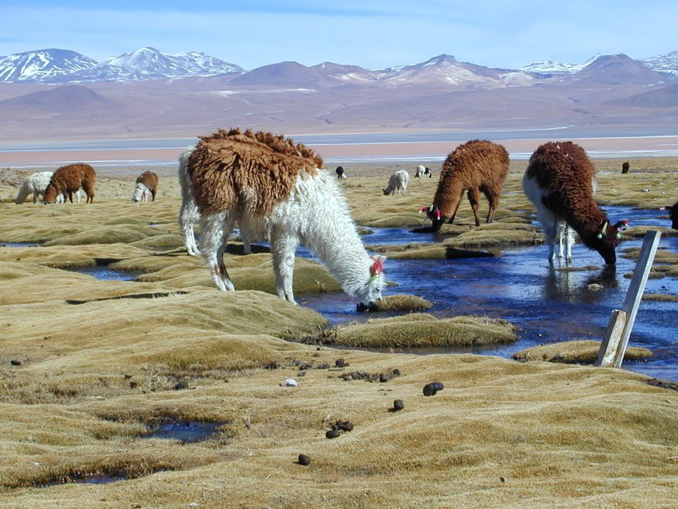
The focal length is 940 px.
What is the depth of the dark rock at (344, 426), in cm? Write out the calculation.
Edges: (334, 423), (353, 428)
Real span ≈ 17.8 cm
Apparent span = sqrt((353 - 334)^2 + (428 - 423)^2) = 20 px
Distance = focal length * real span / apparent span = 940 * 17.8 / 20 = 836.6 cm
